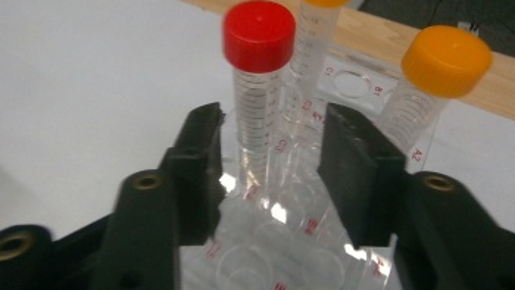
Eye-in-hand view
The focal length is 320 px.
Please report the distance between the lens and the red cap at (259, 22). It's about 8.8 cm away.
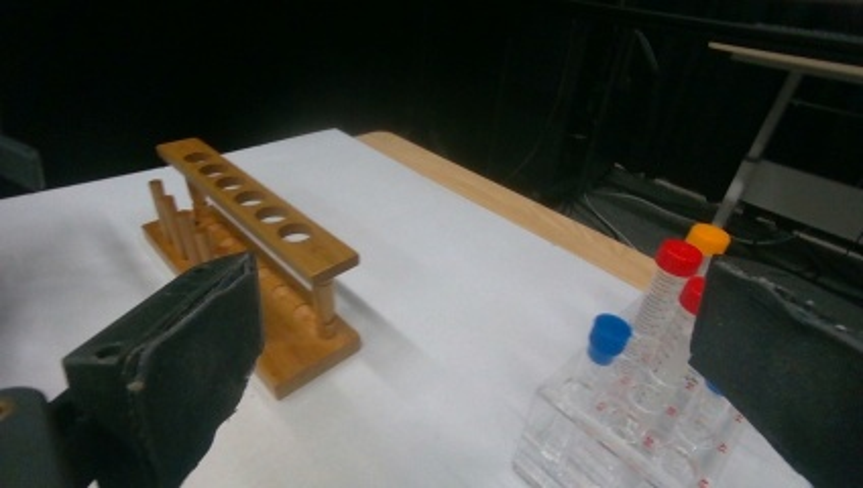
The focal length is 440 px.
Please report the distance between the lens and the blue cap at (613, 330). It's about 19.2 cm away.
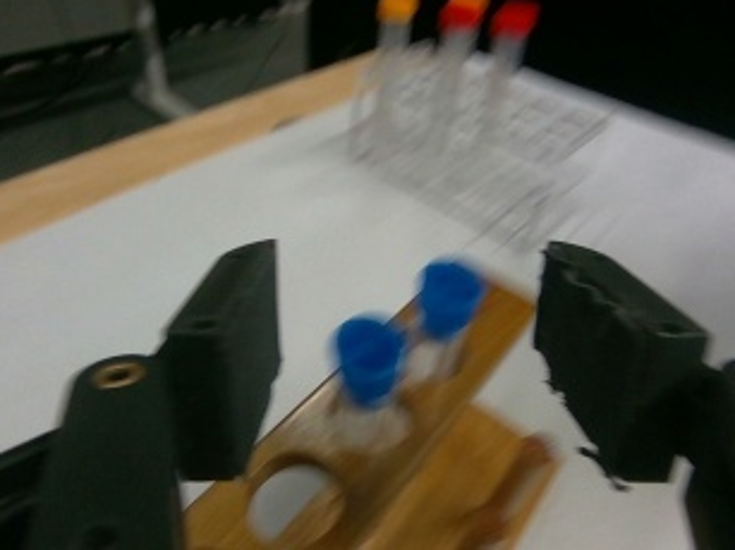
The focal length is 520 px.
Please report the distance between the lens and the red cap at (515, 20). It's about 30.3 cm away.
